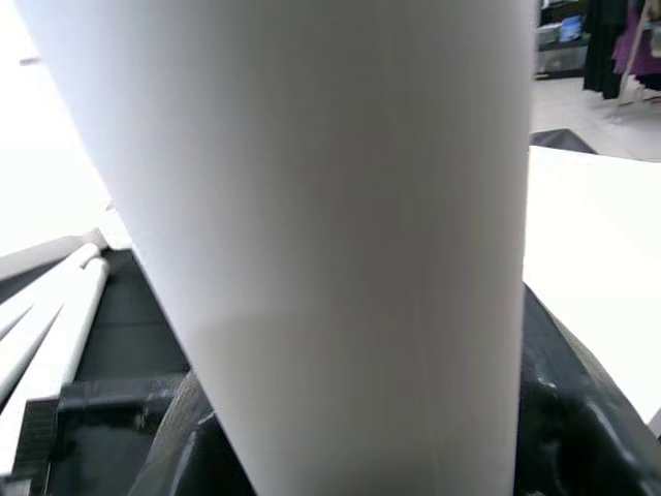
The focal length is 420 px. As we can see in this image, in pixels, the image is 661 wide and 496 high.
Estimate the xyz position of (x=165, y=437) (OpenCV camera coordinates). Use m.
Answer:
(-0.025, 0.029, 0.062)

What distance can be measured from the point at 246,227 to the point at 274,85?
0.049 feet

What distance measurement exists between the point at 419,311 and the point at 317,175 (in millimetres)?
20

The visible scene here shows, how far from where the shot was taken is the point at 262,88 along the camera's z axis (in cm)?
3.9

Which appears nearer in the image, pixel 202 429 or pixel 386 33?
pixel 386 33

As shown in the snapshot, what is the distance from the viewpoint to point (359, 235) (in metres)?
0.04

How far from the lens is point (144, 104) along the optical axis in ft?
0.13

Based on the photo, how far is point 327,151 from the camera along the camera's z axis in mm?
41

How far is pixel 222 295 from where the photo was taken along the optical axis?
0.05 metres

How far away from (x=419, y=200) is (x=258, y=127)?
18 millimetres

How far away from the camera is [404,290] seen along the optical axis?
0.05 metres

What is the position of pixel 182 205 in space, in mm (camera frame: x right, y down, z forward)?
(-16, -4, 45)

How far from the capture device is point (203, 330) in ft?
0.18

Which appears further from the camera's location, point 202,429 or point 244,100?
point 202,429

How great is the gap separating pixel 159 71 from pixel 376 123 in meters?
0.02

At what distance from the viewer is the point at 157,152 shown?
0.04m

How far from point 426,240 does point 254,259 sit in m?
0.02

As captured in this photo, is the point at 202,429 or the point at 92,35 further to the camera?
the point at 202,429

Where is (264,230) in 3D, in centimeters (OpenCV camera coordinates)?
(-0.7, -0.1, 4.5)

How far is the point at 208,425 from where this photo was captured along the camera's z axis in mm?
62

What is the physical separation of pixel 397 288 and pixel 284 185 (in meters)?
0.02
